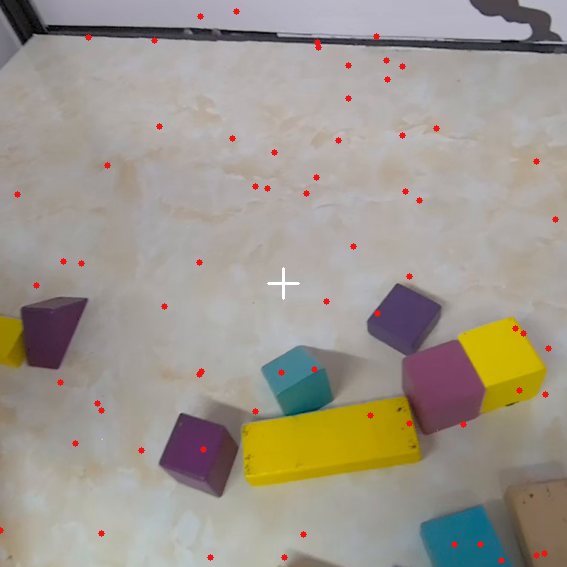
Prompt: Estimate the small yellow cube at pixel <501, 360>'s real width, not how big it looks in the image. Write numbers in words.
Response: Three centimetres

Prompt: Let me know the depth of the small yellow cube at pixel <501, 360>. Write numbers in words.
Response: Twenty-four centimetres

